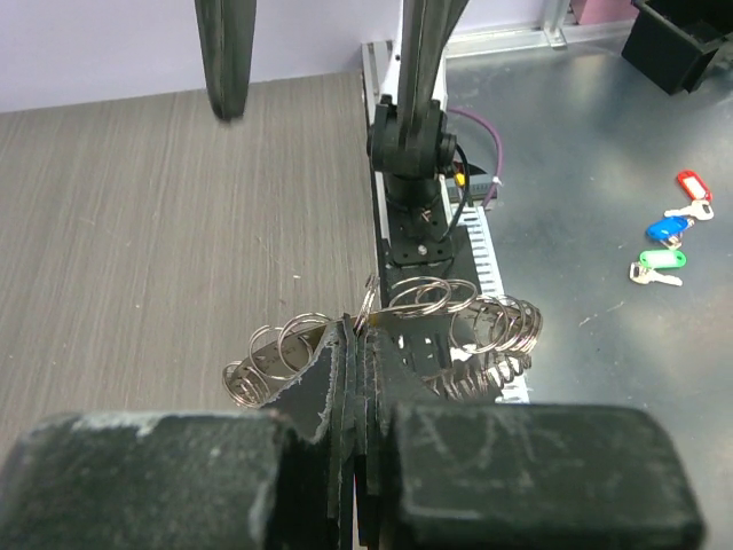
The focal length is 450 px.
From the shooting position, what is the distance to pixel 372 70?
26.67 inches

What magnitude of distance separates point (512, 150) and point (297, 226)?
0.974 feet

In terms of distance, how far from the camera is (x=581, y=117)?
603 millimetres

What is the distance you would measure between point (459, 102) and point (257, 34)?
320 mm

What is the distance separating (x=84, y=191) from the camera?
2.051 ft

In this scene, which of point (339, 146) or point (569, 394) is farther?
point (339, 146)

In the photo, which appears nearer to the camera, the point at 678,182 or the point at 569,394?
the point at 569,394

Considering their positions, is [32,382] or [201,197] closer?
[32,382]

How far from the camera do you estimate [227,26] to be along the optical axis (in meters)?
0.102

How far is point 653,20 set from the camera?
1.882 ft

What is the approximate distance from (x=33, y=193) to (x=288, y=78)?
0.405 metres

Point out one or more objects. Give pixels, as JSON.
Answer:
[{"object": "ring", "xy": [458, 323]}]

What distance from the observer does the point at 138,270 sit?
554 millimetres

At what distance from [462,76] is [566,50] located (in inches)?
6.44

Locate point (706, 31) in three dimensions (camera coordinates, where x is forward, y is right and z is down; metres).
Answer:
(0.626, 0.475, -0.345)

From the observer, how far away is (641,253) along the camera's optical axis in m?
0.498

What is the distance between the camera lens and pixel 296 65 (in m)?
0.716

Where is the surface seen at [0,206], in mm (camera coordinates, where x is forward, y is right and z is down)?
(626, -517, -99)
